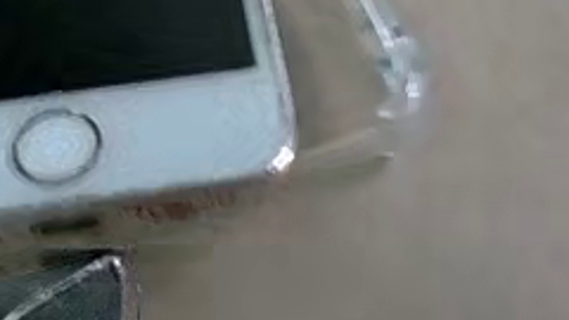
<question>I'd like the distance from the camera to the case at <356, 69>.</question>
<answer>13.5 centimetres</answer>
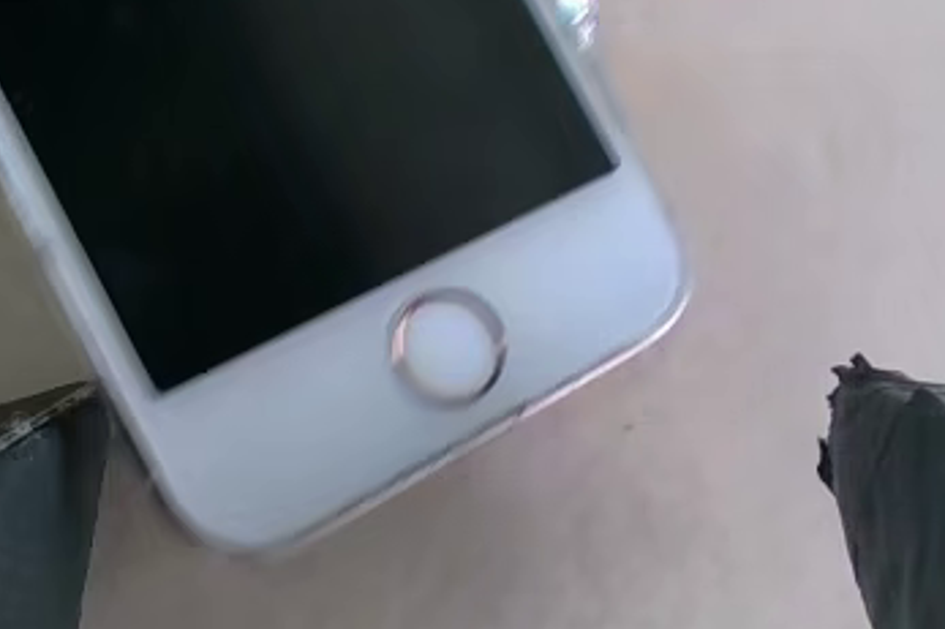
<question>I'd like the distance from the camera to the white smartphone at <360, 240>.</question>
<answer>9.9 centimetres</answer>
